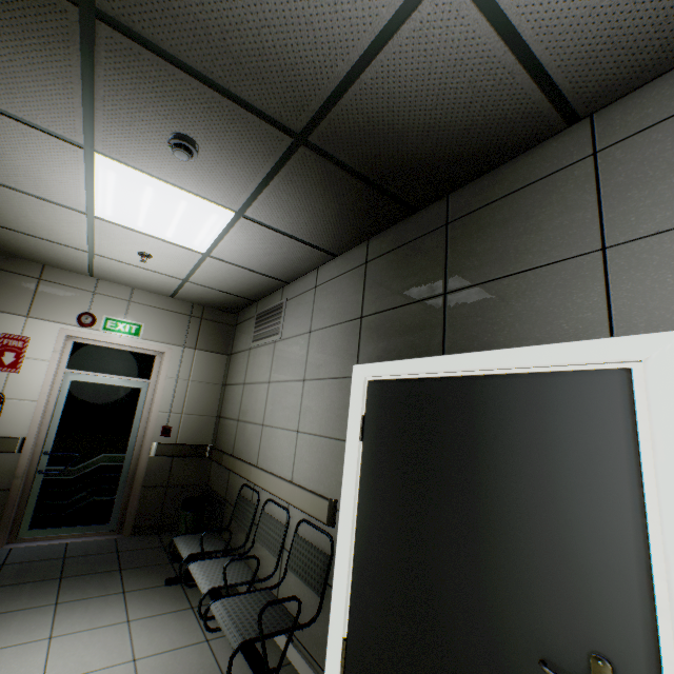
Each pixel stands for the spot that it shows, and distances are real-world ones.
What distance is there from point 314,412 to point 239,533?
1859 millimetres

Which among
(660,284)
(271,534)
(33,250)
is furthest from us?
(33,250)

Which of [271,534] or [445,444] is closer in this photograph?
[445,444]

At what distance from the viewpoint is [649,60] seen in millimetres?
1351

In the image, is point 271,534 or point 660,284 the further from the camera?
point 271,534

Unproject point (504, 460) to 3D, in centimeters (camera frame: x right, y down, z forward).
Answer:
(77, 57, 155)

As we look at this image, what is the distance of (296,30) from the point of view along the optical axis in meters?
1.37

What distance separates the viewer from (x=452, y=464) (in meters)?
1.76

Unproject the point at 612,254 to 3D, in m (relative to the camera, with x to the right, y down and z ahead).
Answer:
(1.16, -0.35, 1.42)

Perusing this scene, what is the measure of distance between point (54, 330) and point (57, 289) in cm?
54

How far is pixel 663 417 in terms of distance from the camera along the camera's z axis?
3.78ft

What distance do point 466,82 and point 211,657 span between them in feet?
12.8

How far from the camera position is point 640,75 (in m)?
1.41

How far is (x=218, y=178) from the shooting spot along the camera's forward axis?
232 cm

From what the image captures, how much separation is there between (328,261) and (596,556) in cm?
288

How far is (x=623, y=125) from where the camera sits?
1488 mm

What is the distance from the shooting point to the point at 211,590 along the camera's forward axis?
2475 millimetres

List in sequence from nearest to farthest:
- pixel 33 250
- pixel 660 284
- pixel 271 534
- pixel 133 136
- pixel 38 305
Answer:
pixel 660 284, pixel 133 136, pixel 271 534, pixel 33 250, pixel 38 305

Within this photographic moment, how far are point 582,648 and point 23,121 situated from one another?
373cm

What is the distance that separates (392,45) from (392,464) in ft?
6.96

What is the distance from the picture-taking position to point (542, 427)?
1452 millimetres

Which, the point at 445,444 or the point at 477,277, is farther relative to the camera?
the point at 477,277

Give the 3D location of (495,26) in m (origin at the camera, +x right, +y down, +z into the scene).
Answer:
(0.61, -1.20, 1.30)
